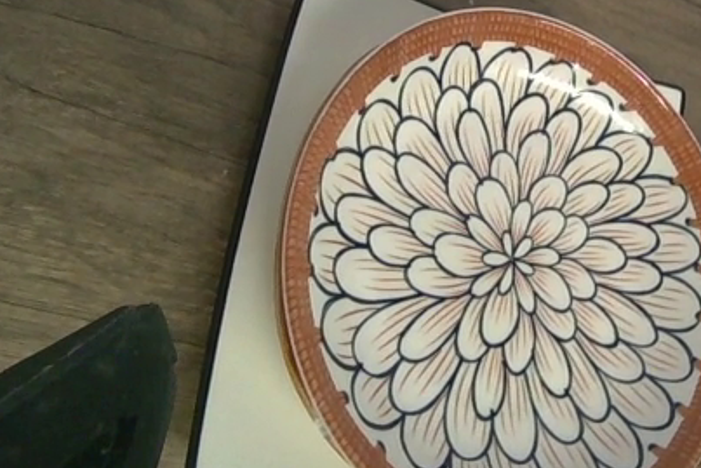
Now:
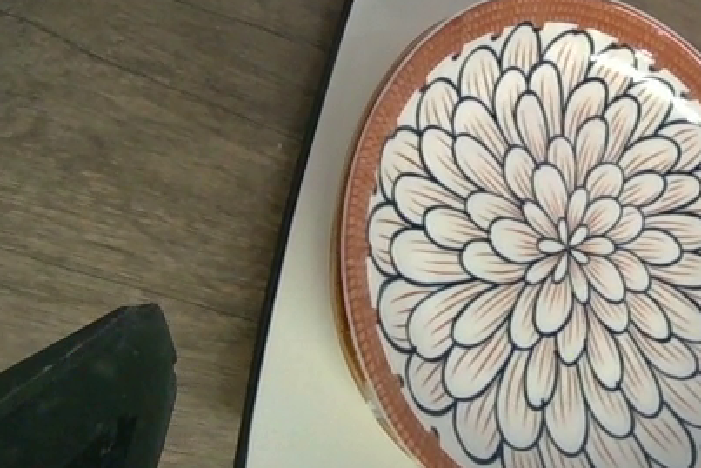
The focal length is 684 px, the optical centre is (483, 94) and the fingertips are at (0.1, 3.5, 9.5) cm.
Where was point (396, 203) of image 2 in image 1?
[338, 223]
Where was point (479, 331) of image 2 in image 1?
[426, 345]
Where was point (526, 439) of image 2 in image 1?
[474, 449]
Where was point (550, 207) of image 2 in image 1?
[494, 221]
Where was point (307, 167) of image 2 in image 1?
[251, 192]
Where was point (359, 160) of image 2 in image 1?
[298, 183]
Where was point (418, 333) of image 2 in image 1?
[364, 349]
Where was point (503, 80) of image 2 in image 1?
[444, 100]
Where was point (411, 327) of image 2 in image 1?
[357, 344]
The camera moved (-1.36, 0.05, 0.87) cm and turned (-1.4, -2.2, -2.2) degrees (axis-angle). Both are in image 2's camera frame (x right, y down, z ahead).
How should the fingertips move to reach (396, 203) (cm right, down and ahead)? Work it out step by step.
Match in image 1: (338, 223)
Lens distortion: small
With the camera's turn undone = (338, 223) rotated by (1.4, 2.2, 2.2) degrees = (361, 200)
Disparity in x = 361 - 396 = -35 px
Pixels from centre = 361 - 483 = -122 px
Depth = (focal length * move right - pixels from centre * move ahead) / disparity = (684 * (-1.36) - (-122) * 0.87) / (-35) = (-930.24 - (-106.14)) / (-35) = -824.1 / (-35) = 23.5 cm
Right of the camera = (x - centre x) * depth / focal length = (396 - 483) * 23.5 / 684 = -3.0 cm
Down from the camera = (y - centre y) * depth / focal length = (203 - 94) * 23.5 / 684 = 3.7 cm
From the fingertips = (right, down, depth) - fingertips = (-3.0, 3.7, 23.5) - (0.1, 3.5, 9.5) = (-3.1, 0.2, 14.0) cm
If I closed now, would that point be between the fingertips? no
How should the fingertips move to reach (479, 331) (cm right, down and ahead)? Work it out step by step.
Match in image 1: (426, 345)
Lens distortion: small
With the camera's turn undone = (426, 345) rotated by (1.4, 2.2, 2.2) degrees = (444, 324)
Disparity in x = 444 - 479 = -35 px
Pixels from centre = 444 - 483 = -39 px
Depth = (focal length * move right - pixels from centre * move ahead) / disparity = (684 * (-1.36) - (-39) * 0.87) / (-35) = (-930.24 - (-33.93)) / (-35) = -896.31 / (-35) = 25.6 cm
Right of the camera = (x - centre x) * depth / focal length = (479 - 483) * 25.6 / 684 = -0.1 cm
Down from the camera = (y - centre y) * depth / focal length = (331 - 94) * 25.6 / 684 = 8.9 cm
From the fingertips = (right, down, depth) - fingertips = (-0.1, 8.9, 25.6) - (0.1, 3.5, 9.5) = (-0.2, 5.4, 16.1) cm
If I closed now, would that point be between the fingertips? no
